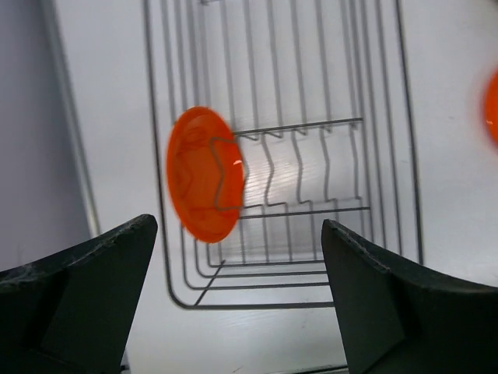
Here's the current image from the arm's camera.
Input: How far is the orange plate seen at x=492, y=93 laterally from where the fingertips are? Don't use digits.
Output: Right by thirty centimetres.
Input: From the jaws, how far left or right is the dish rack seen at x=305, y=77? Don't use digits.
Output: Right by eight centimetres.
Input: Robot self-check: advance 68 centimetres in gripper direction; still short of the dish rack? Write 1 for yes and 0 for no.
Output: 0
